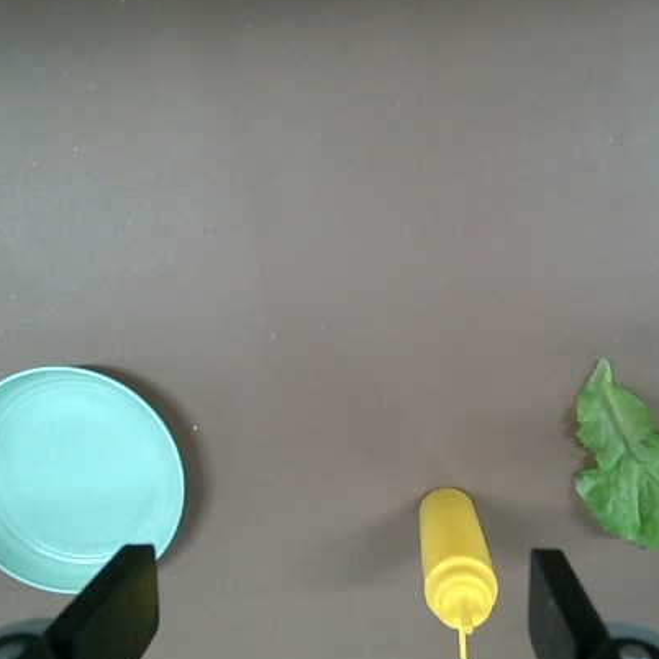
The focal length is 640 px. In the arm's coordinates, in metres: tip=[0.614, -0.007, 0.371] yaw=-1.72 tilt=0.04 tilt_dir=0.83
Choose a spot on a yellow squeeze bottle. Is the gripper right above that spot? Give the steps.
Yellow squeeze bottle: pixel (461, 590)
Going straight down, the gripper lands at: (387, 360)
Gap right in the picture ≈ 0.049 m
Gap up in the picture ≈ -0.128 m
Picture right, in the arm's axes = (cos(yaw), sin(yaw)) = (cos(-1.72), sin(-1.72)) = (-0.149, -0.989)
Picture up, in the arm's axes = (-sin(yaw), cos(yaw)) = (0.989, -0.149)
Move = gap right × picture right + gap up × picture up = 0.049 × (-0.149, -0.989) + (-0.128) × (0.989, -0.149) = (-0.134, -0.029) m
Target = tip + move = (0.614, -0.007) + (-0.134, -0.029) = (0.480, -0.036) m
Length of the move = √((-0.134)² + (-0.029)²) = 0.137 m
Lined up (within 0.02 m)? 0.137 ≥ 0.02, so no
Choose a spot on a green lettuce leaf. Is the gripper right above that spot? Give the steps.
Green lettuce leaf: pixel (654, 484)
Going straight down, the gripper lands at: (387, 360)
Gap right in the picture ≈ 0.225 m
Gap up in the picture ≈ -0.108 m
Picture right, in the arm's axes = (cos(yaw), sin(yaw)) = (cos(-1.72), sin(-1.72)) = (-0.149, -0.989)
Picture up, in the arm's axes = (-sin(yaw), cos(yaw)) = (0.989, -0.149)
Move = gap right × picture right + gap up × picture up = 0.225 × (-0.149, -0.989) + (-0.108) × (0.989, -0.149) = (-0.140, -0.206) m
Target = tip + move = (0.614, -0.007) + (-0.140, -0.206) = (0.474, -0.213) m
Length of the move = √((-0.140)² + (-0.206)²) = 0.249 m
Lined up (within 0.02 m)? 0.249 ≥ 0.02, so no
